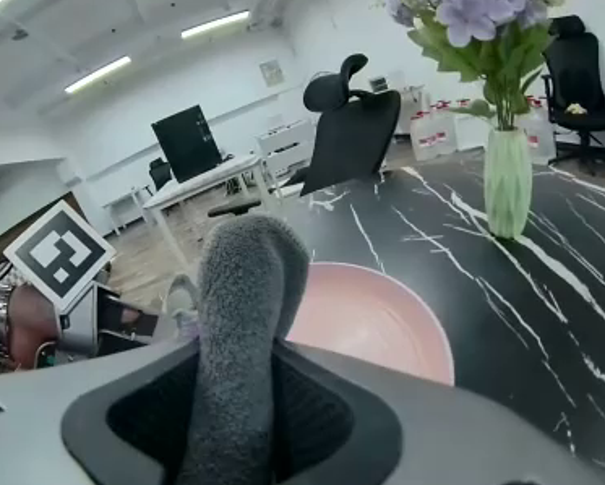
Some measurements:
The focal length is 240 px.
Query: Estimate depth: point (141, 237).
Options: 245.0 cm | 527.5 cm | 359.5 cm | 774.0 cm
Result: 359.5 cm
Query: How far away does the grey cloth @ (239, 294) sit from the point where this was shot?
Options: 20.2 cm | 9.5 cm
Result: 9.5 cm
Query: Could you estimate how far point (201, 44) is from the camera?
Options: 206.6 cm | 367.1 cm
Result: 367.1 cm
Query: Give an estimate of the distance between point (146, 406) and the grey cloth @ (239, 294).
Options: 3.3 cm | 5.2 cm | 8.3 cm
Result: 5.2 cm
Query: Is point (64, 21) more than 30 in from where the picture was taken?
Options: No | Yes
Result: Yes
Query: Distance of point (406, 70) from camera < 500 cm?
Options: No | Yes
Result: Yes
